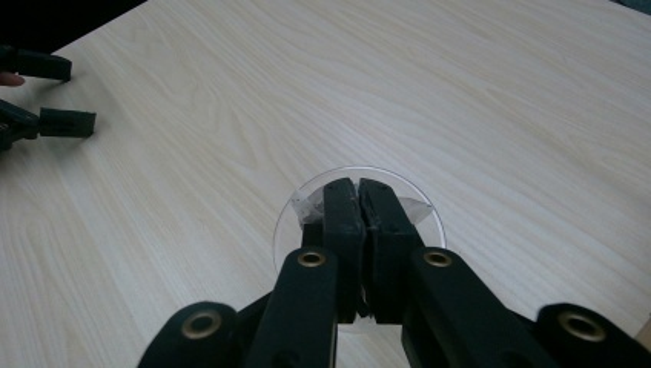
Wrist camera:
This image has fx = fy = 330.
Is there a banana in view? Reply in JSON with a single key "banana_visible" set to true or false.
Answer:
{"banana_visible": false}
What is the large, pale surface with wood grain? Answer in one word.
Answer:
Table
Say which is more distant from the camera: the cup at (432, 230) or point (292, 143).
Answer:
I'd go with point (292, 143).
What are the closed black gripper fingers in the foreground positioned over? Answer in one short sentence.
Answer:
The closed black fingers are over a clear, round-rimmed container.
